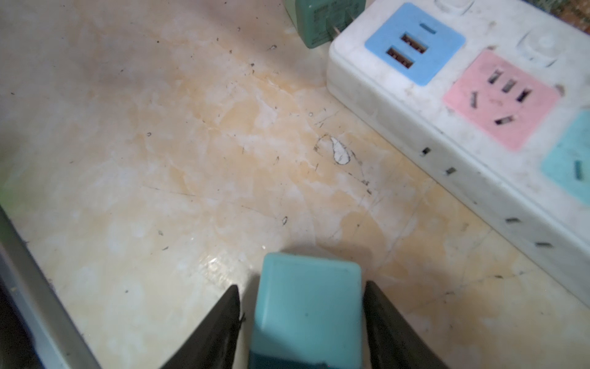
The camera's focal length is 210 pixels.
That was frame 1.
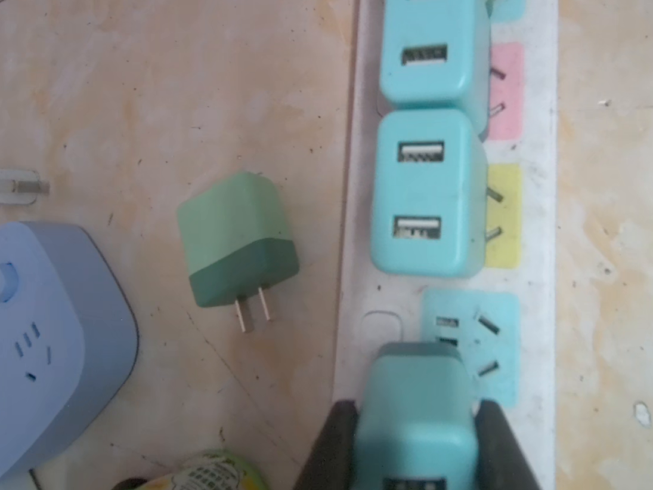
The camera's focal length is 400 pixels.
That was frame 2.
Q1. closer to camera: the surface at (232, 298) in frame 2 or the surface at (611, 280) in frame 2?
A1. the surface at (611, 280) in frame 2

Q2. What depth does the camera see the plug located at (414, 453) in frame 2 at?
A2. 7.8cm

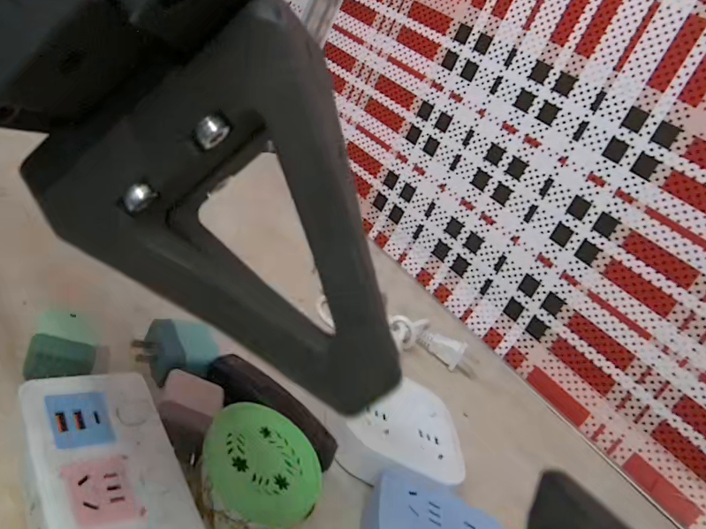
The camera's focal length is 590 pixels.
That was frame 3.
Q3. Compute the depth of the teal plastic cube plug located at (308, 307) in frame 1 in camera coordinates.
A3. 7.6cm

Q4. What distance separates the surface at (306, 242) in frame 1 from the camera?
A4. 10.7cm

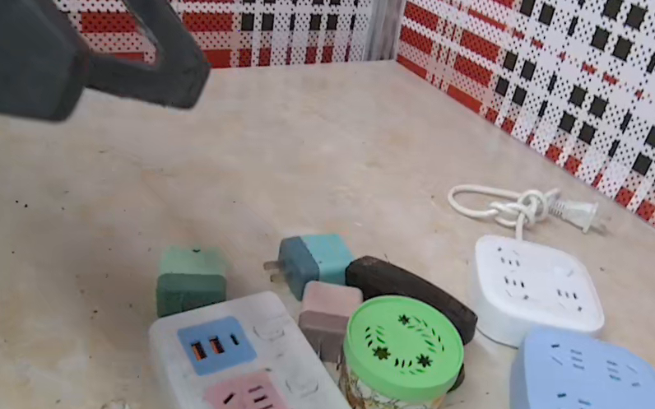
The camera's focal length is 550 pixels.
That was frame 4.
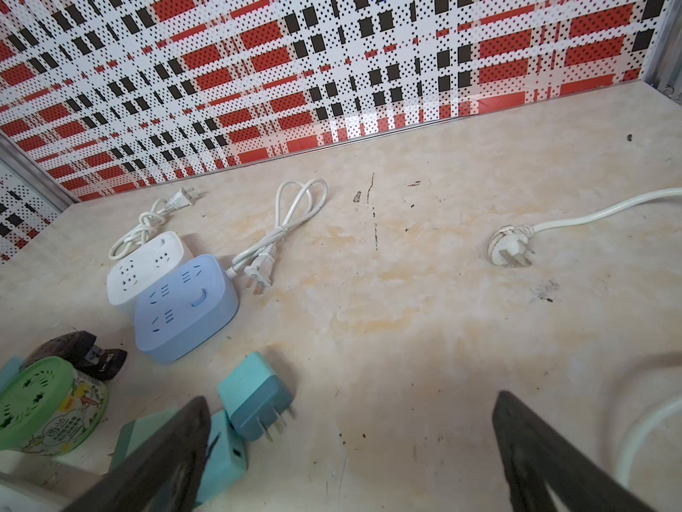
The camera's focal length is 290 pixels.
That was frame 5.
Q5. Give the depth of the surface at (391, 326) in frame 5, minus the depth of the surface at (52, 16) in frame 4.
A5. 13.7cm

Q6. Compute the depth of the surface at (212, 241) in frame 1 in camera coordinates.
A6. 11.2cm

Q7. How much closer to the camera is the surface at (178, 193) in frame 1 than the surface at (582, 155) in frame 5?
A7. 18.7cm

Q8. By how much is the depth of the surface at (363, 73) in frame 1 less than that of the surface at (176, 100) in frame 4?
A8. 7.9cm

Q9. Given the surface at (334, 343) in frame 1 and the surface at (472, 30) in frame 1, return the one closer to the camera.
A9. the surface at (334, 343) in frame 1

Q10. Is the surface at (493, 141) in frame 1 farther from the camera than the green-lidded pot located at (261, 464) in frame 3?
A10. no

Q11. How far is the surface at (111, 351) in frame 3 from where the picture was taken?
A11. 41.2cm

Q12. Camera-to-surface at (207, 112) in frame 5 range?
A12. 55.8cm

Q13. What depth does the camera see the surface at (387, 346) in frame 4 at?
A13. 29.8cm

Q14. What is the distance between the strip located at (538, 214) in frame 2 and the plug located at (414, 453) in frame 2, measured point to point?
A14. 8.3cm

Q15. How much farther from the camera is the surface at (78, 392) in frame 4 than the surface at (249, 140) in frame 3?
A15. 17.7cm

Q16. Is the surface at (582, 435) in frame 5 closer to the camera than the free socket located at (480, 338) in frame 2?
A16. no

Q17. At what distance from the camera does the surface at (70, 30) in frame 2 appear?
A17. 27.9cm

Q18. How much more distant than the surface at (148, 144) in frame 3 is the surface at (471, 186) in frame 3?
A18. 67.0cm

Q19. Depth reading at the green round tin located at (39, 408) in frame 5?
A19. 23.4cm

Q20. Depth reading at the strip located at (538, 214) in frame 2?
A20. 12.3cm

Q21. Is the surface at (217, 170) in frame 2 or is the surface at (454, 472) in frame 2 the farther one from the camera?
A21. the surface at (217, 170) in frame 2

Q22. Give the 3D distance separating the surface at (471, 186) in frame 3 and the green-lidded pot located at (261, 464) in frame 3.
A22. 52.5cm

